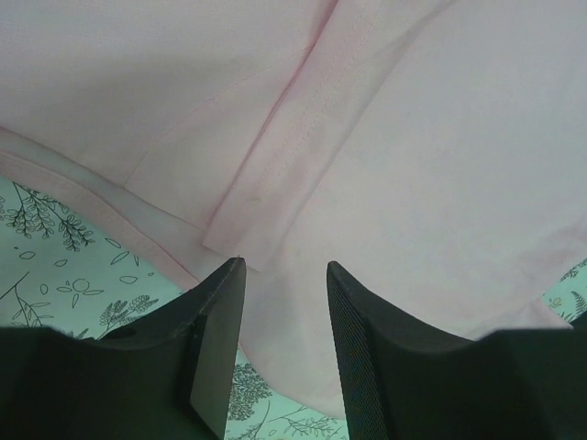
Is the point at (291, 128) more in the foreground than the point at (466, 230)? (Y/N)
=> Y
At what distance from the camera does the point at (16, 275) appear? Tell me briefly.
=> It's roughly 18.1 cm from the lens.
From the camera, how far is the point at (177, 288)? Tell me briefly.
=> About 20.5 cm.
